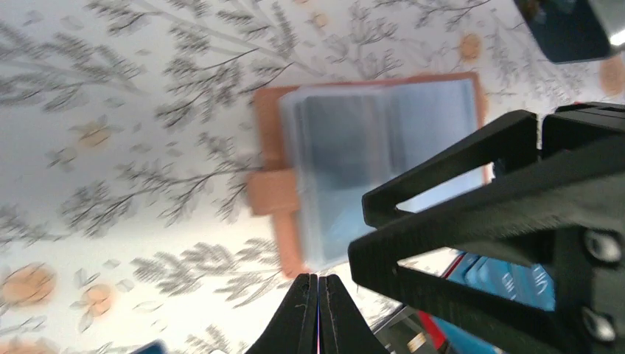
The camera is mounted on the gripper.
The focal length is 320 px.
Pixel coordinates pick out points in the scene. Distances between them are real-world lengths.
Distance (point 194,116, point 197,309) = 98 mm
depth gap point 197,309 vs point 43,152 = 25 mm
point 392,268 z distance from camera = 100 mm
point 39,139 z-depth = 136 mm
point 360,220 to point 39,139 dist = 156 mm
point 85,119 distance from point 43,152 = 21 mm
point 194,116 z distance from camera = 159 mm
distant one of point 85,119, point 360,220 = Point 360,220
